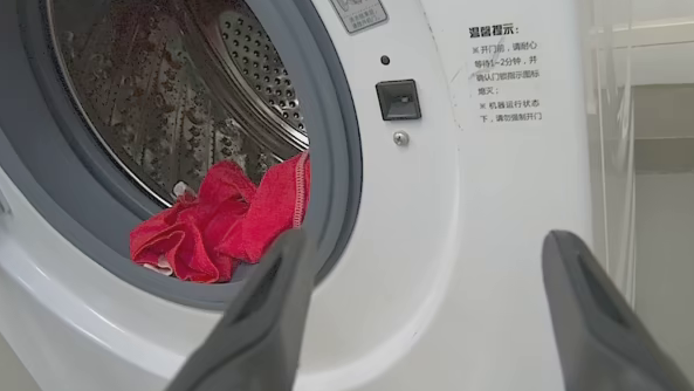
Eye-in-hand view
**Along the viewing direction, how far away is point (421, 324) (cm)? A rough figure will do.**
34

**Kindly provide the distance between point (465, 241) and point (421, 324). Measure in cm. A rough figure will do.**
7

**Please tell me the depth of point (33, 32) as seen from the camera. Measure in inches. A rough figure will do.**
18

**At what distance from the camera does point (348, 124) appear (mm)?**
306

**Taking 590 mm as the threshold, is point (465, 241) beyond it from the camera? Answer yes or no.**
No.

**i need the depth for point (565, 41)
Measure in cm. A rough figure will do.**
22

